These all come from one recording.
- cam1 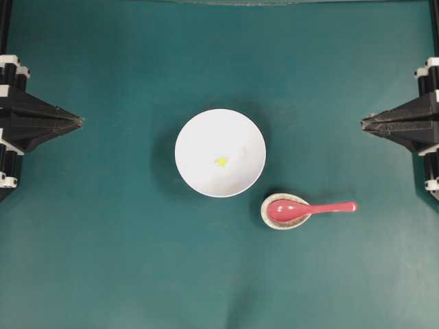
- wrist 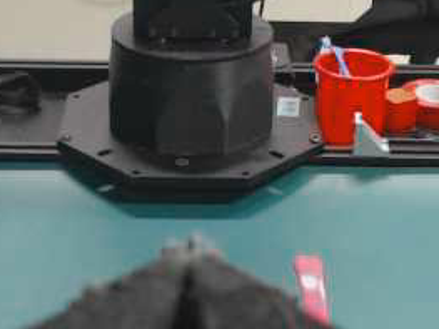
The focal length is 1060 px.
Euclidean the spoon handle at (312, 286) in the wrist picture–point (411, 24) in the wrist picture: 1355 millimeters
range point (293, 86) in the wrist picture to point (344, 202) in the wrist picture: 196 millimeters
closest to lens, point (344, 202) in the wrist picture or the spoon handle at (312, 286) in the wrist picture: the spoon handle at (312, 286) in the wrist picture
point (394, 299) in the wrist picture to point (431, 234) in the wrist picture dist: 88 millimeters
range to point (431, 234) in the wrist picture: 715 millimeters
